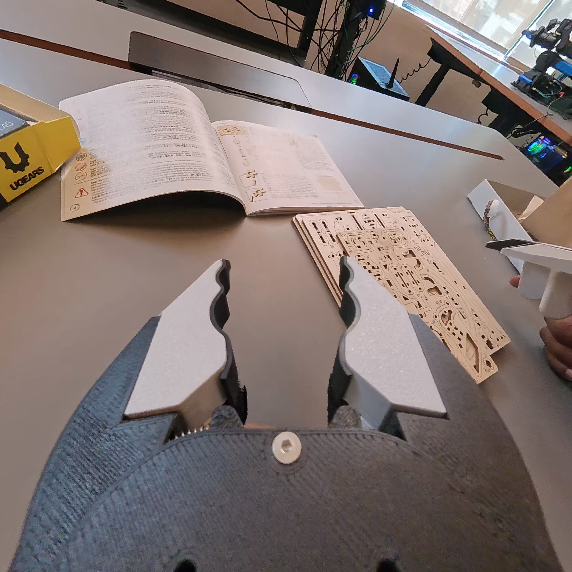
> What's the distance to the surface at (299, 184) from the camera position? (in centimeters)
The camera is 26.8 cm from the surface at (299, 184).
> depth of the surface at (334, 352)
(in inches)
It's 7.2 in away.
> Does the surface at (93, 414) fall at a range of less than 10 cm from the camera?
Yes.
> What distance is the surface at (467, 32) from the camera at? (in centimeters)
I'd say 231.1 cm.
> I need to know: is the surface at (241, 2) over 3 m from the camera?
No.
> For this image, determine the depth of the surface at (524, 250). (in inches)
Estimated at 8.3 in.
